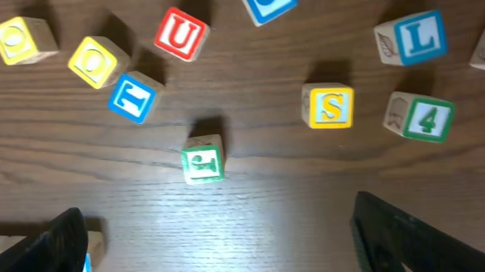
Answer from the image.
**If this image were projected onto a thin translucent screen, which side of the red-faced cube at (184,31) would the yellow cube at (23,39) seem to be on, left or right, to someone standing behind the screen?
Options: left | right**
right

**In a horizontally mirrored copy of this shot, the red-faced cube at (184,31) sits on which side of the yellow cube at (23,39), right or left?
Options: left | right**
left

